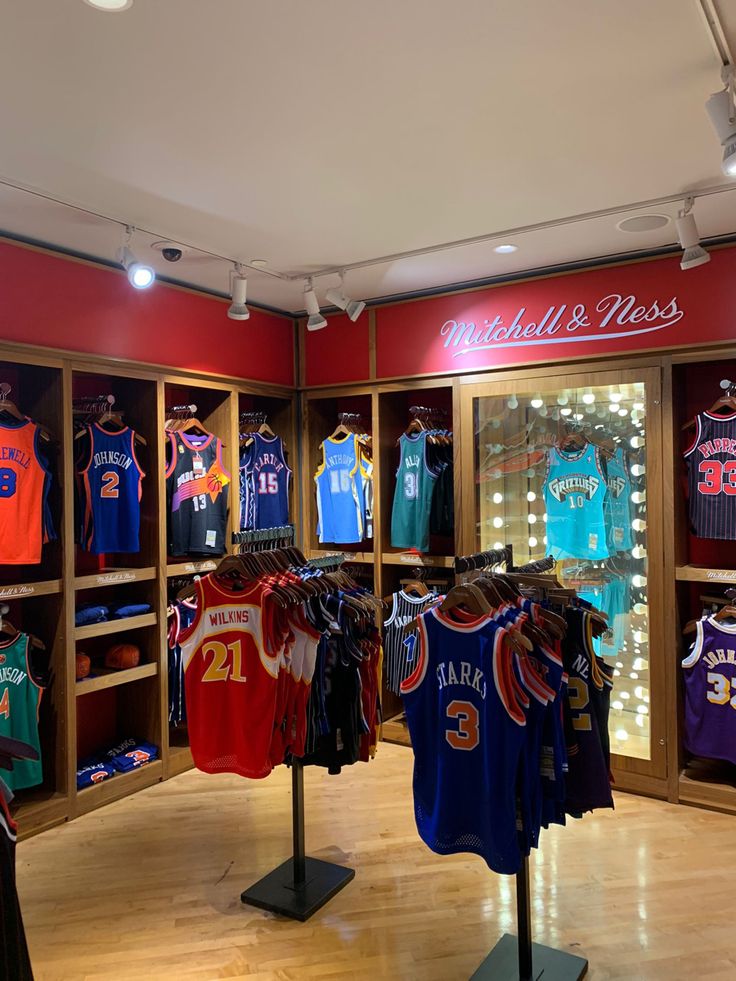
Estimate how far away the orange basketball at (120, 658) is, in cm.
396.3
